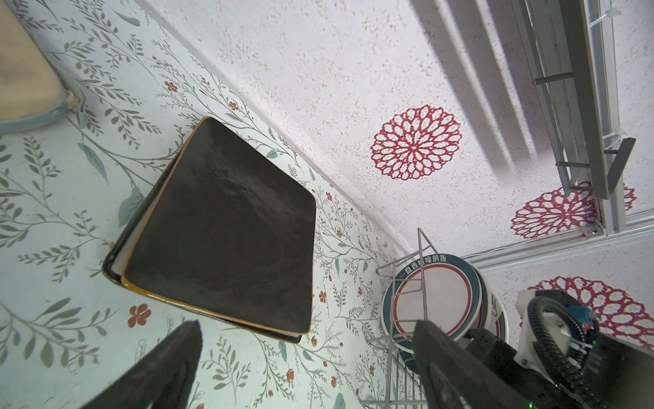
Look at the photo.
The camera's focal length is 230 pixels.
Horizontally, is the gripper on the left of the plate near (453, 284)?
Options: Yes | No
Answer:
Yes
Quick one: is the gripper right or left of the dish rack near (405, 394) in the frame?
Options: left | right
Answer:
left
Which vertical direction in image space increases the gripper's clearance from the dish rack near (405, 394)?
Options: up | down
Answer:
up
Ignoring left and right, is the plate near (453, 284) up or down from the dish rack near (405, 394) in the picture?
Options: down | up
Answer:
up
